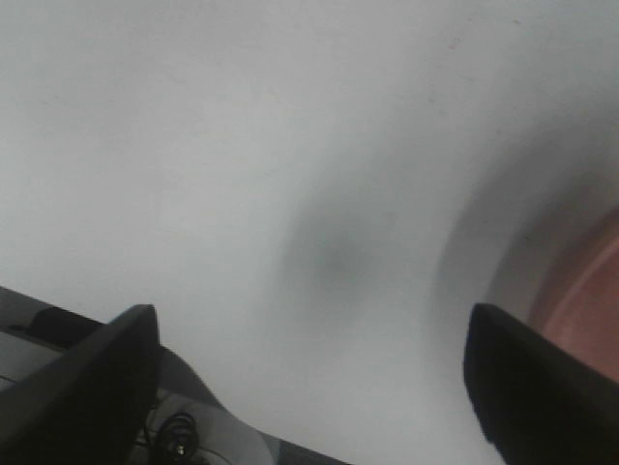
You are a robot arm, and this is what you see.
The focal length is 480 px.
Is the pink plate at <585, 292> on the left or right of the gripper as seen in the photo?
The answer is right.
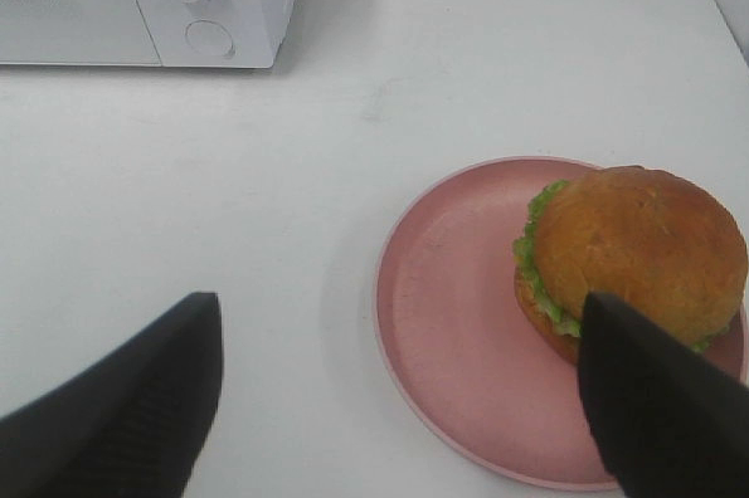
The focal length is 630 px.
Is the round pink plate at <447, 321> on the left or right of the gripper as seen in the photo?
The answer is right.
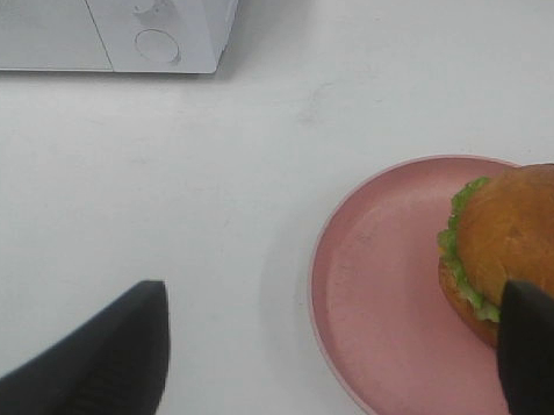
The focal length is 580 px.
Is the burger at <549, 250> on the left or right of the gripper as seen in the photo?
The answer is right.
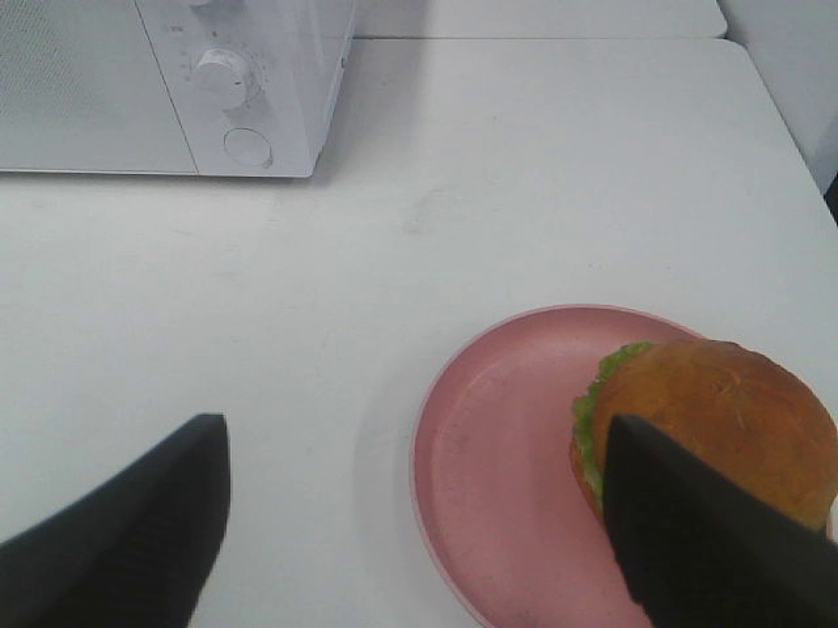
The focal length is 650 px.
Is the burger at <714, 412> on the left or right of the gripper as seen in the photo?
The answer is right.
